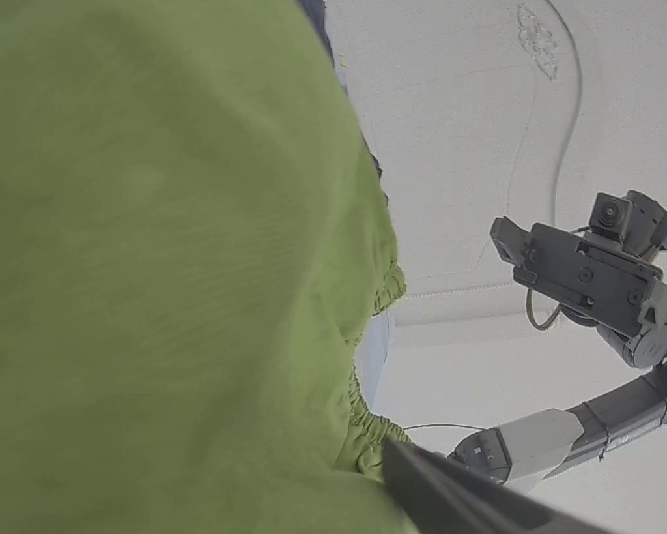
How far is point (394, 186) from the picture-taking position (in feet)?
2.88

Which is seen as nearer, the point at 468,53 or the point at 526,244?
the point at 526,244

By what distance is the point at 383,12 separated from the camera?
2.791 feet

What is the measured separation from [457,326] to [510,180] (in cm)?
38.3

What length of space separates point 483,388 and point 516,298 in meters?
0.23

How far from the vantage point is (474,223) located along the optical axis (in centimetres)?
84.2

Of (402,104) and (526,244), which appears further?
(402,104)

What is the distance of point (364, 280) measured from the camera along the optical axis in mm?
198

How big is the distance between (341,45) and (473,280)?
2.380 feet

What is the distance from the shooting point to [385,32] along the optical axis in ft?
2.80

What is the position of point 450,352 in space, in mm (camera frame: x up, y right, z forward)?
(-209, 299, 844)

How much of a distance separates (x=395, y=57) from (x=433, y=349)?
0.77 metres

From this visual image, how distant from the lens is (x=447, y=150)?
845mm

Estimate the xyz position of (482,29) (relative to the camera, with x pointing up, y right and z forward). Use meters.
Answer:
(0.625, 0.434, 0.798)

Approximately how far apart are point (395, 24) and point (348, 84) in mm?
225

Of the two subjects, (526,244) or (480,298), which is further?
(480,298)

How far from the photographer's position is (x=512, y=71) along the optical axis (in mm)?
791

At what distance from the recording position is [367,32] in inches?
34.07

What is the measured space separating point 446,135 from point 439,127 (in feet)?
0.09

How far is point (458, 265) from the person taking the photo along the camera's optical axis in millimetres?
857

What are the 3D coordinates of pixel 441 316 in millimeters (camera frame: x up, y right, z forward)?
(-122, 276, 859)
